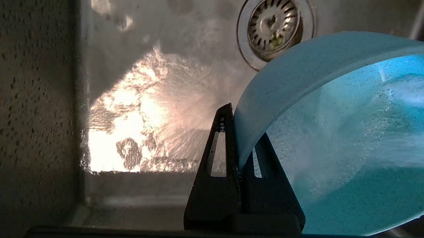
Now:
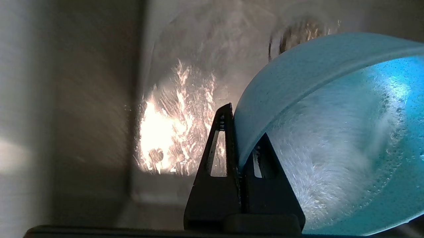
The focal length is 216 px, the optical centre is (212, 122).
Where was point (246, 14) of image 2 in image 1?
out of view
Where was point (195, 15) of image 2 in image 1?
out of view
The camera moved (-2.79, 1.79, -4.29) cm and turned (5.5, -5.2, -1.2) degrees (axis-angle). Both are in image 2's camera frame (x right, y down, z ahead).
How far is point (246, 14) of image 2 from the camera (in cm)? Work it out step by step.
Match in image 1: out of view, so can't triangulate
Estimated depth ~ 28.1 cm
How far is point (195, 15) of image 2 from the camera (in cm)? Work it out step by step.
Match in image 1: out of view, so can't triangulate
Estimated depth ~ 27.0 cm
